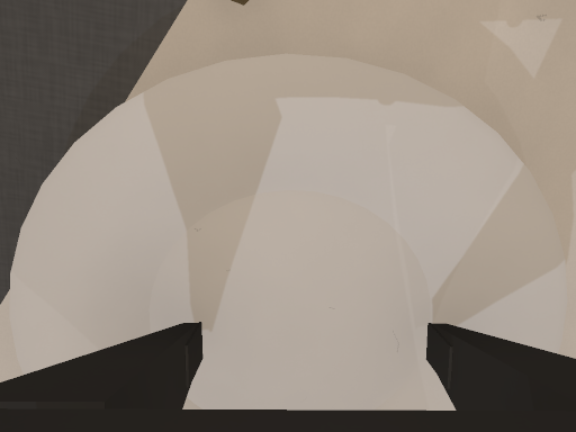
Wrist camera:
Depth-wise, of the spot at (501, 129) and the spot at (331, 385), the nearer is the spot at (501, 129).
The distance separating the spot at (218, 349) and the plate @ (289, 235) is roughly 59 mm.
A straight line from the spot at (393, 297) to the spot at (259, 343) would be 59 mm long.
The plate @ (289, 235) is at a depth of 135 mm.
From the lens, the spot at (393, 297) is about 144 mm away.
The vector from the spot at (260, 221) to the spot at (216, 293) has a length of 35 mm.
